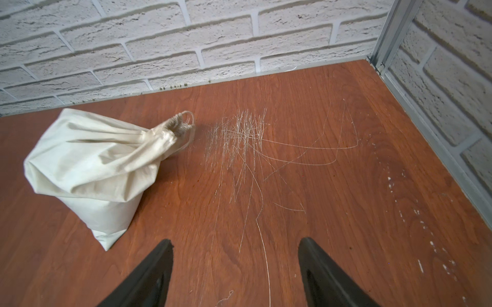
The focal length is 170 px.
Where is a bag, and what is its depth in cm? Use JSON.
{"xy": [91, 163], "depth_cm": 18.3}
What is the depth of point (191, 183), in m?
0.29
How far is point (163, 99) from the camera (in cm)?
44.5
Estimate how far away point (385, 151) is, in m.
0.26
